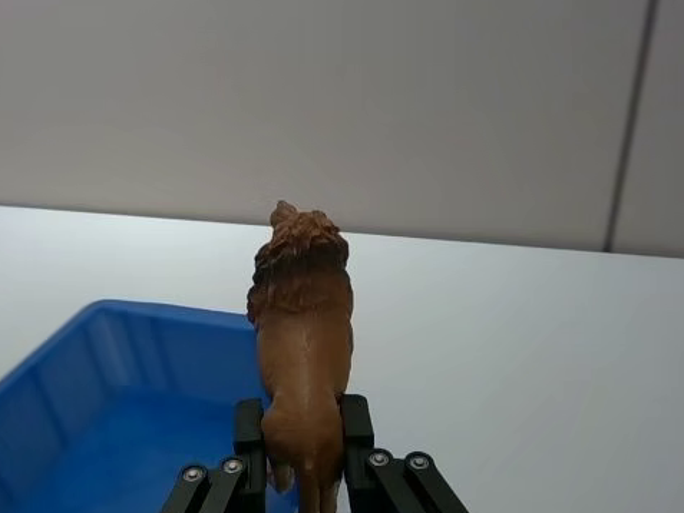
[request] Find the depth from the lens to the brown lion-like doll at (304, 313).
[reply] approx. 16.9 cm
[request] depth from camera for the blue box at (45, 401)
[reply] approx. 34.5 cm
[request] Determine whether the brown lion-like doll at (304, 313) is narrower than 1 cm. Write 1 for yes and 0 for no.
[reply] 0
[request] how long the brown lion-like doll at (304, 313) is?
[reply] approx. 8.0 cm
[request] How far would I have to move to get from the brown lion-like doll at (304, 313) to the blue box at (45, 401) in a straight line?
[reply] approx. 24.3 cm
